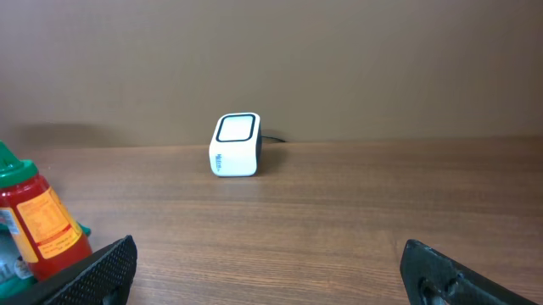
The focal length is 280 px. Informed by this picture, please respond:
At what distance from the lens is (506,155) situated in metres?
0.492

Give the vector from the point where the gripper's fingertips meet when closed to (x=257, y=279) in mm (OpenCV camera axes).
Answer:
(-13, 109, 214)

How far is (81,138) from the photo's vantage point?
74.4 cm

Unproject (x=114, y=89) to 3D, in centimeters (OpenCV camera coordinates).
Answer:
(-37.5, -15.0, 66.2)

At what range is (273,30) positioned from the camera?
0.543m

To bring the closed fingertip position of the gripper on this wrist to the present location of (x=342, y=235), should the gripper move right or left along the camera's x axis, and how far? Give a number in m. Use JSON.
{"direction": "right", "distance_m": 0.096}

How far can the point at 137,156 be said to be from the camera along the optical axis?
0.667m

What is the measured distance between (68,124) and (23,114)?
13.6 centimetres

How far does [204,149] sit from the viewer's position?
2.153 ft

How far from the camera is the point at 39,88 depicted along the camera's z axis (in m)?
0.697

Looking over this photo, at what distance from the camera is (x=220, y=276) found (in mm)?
318

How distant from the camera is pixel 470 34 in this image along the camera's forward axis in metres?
0.488

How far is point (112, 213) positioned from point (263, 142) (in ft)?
1.122

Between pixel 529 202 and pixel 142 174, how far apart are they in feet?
2.143

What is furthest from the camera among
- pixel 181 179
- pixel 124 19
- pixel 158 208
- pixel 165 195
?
pixel 124 19

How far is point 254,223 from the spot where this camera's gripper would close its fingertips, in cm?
31.2

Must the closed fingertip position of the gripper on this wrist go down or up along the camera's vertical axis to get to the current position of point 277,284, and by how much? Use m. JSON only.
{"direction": "down", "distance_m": 0.111}

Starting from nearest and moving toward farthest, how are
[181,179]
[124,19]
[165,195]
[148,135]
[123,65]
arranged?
[165,195], [181,179], [124,19], [123,65], [148,135]

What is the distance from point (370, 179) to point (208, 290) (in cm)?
31.1

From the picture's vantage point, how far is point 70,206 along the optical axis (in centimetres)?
49.0

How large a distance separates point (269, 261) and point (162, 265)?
0.440 feet

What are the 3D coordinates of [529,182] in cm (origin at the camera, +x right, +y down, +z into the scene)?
(39.8, 4.8, 41.6)

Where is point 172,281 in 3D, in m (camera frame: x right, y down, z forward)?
(-0.112, 0.151, 0.317)

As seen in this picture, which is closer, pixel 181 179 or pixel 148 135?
pixel 181 179

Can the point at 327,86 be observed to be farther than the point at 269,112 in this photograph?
No

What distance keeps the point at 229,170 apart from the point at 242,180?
3.2cm

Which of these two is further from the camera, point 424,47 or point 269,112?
point 269,112
